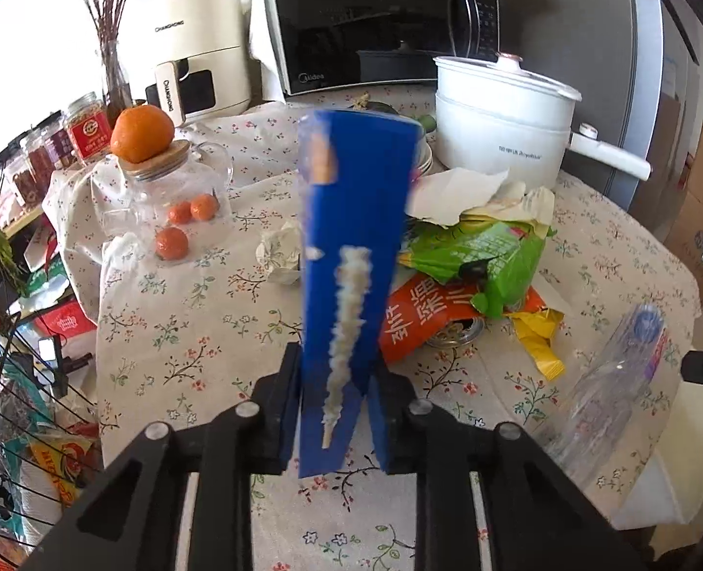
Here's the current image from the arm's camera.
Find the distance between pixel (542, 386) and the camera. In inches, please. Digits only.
7.8
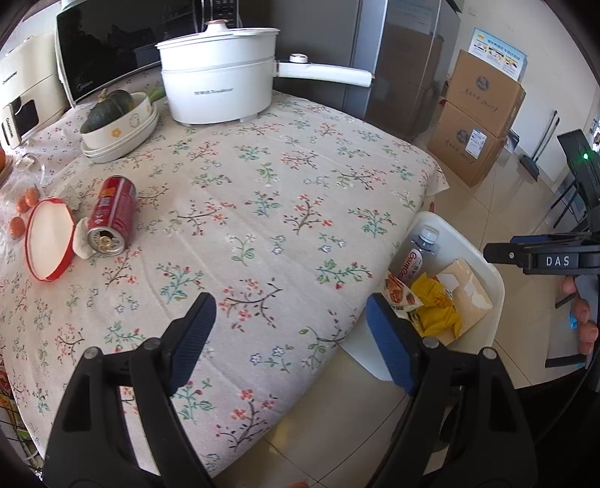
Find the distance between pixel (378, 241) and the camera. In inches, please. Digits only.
9.2
